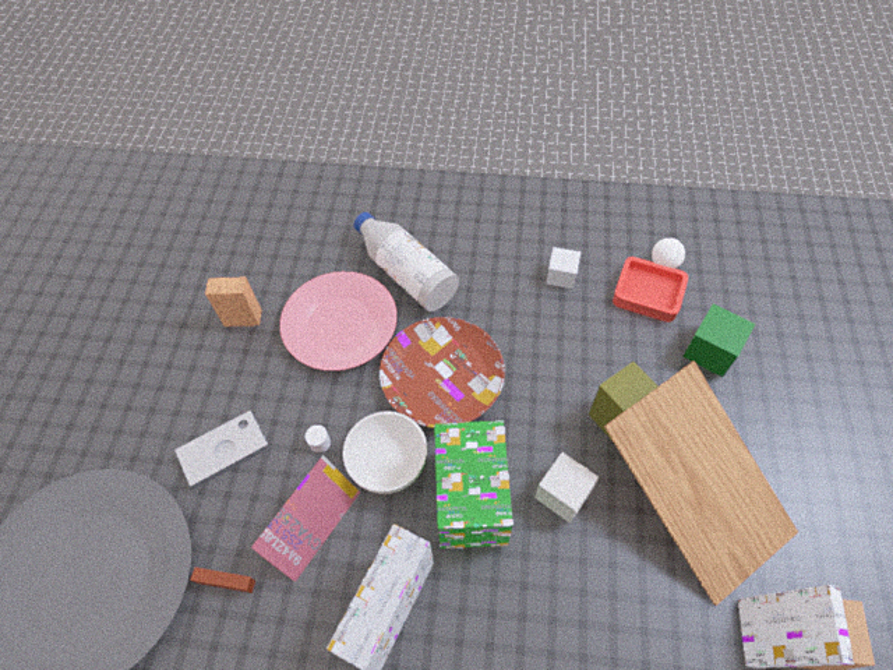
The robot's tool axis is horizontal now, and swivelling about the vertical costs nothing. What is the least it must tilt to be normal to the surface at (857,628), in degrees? 90°
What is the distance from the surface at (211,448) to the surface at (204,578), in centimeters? 15.0 centimeters
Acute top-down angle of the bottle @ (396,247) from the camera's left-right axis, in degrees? 48°
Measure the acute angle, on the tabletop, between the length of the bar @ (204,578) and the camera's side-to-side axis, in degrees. 10°
